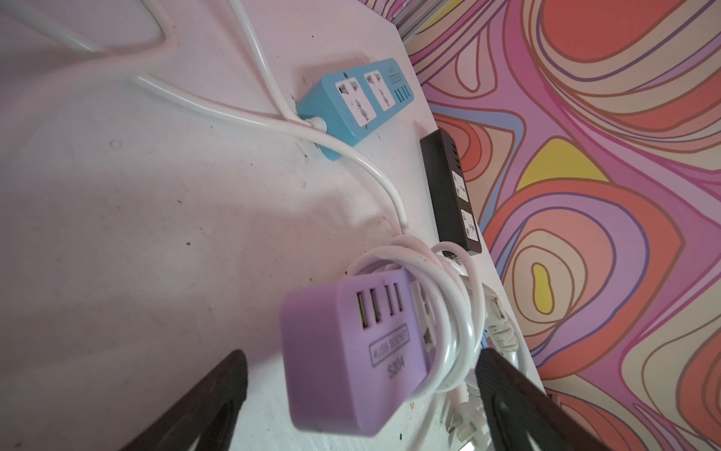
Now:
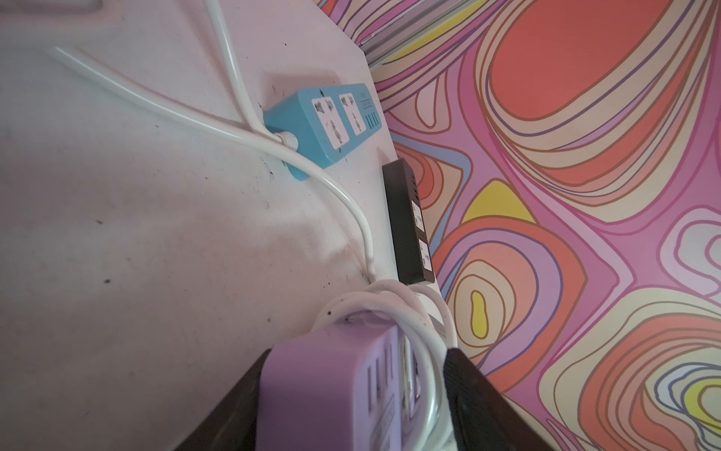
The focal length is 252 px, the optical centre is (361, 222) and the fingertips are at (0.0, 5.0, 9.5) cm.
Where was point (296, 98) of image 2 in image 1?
[320, 84]
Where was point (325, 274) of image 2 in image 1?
[360, 241]
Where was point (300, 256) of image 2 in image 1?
[336, 226]
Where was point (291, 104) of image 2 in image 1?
[316, 90]
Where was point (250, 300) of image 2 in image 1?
[294, 262]
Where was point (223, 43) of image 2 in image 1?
[256, 48]
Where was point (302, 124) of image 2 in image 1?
[327, 107]
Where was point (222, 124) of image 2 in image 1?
[260, 118]
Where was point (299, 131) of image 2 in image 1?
[325, 114]
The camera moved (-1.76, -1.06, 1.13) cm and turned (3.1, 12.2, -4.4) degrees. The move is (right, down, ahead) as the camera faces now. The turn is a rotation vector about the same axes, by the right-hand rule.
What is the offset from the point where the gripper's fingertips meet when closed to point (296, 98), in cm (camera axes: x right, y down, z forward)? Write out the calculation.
Match in image 1: (320, 84)
Lens distortion: small
With the camera's turn undone = (320, 84) rotated by (-3.1, -12.2, 4.4) degrees = (275, 90)
Disparity in x = 275 - 296 = -21 px
Pixels from centre = 275 - 361 = -86 px
Depth = (focal length × move right - pixels from centre × move ahead) / disparity = (252 × (-1.76) - (-86) × 1.13) / (-21) = (-443.52 - (-97.18)) / (-21) = -346.34 / (-21) = 16.5 cm
Right of the camera ≈ -4.3 cm
Down from the camera ≈ -7.6 cm
From the fingertips = (right, down, depth) - fingertips = (-4.3, -7.6, 16.5) - (0.0, 5.0, 9.5) = (-4.3, -12.6, 7.0) cm
Would the fingertips close on that exact spot? no
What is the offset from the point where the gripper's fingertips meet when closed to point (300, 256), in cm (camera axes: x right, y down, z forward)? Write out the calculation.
Match in image 1: (336, 226)
Lens distortion: small
With the camera's turn undone = (336, 226) rotated by (-3.1, -12.2, 4.4) degrees = (279, 236)
Disparity in x = 279 - 300 = -21 px
Pixels from centre = 279 - 361 = -82 px
Depth = (focal length × move right - pixels from centre × move ahead) / disparity = (252 × (-1.76) - (-82) × 1.13) / (-21) = (-443.52 - (-92.66)) / (-21) = -350.86 / (-21) = 16.7 cm
Right of the camera ≈ -4.0 cm
Down from the camera ≈ 2.1 cm
From the fingertips = (right, down, depth) - fingertips = (-4.0, 2.1, 16.7) - (0.0, 5.0, 9.5) = (-4.0, -2.9, 7.2) cm
Would the fingertips close on that exact spot? no
